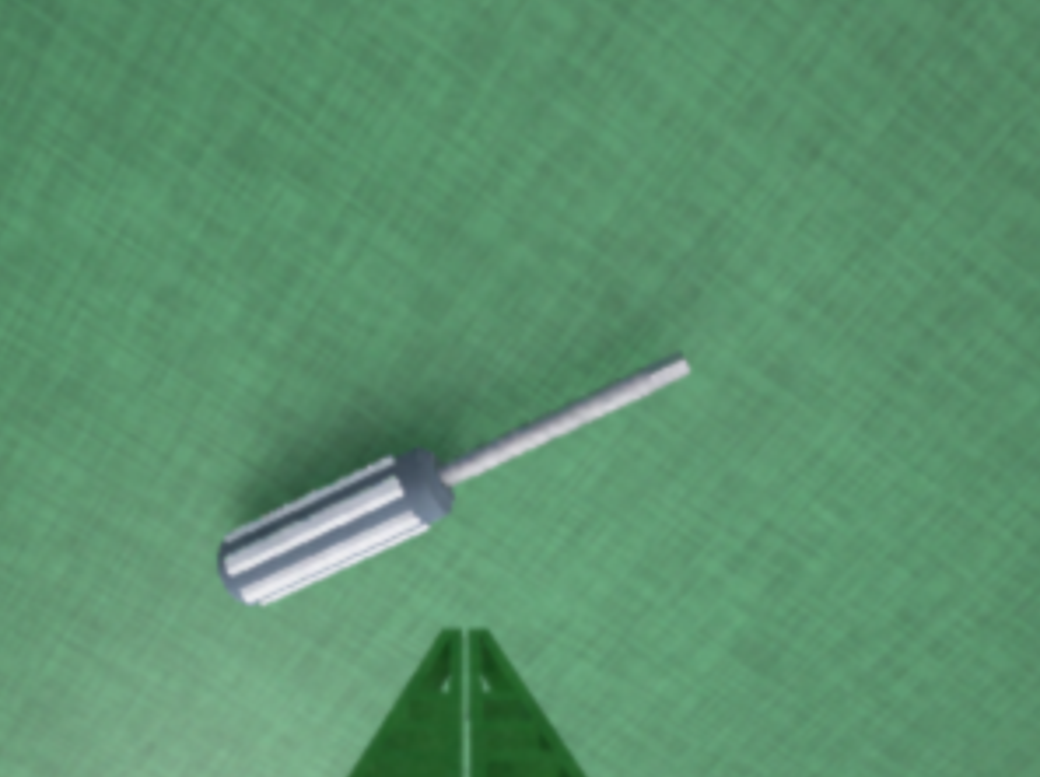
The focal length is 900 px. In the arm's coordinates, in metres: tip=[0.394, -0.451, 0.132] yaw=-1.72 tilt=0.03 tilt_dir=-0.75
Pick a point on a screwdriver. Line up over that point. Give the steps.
Screwdriver: pixel (397, 498)
Spot straight below the gripper: (458, 480)
Offset right in the image: about -0.017 m
Offset up in the image: about -0.003 m
Image right, in the arm's axes = (cos(yaw), sin(yaw)) = (cos(-1.72), sin(-1.72)) = (-0.149, -0.989)
Image up, in the arm's axes = (-sin(yaw), cos(yaw)) = (0.989, -0.149)
Move = offset right * image right + offset up * image up = -0.017 * (-0.149, -0.989) + (-0.003) * (0.989, -0.149) = (0.000, 0.017) m
New position = tip + move = (0.394, -0.451) + (0.000, 0.017) = (0.394, -0.434) m
Length of the move = sqrt(0.000^2 + 0.017^2) = 0.017 m
Lined up before moving (within 0.02 m)? 0.017 < 0.02, so yes
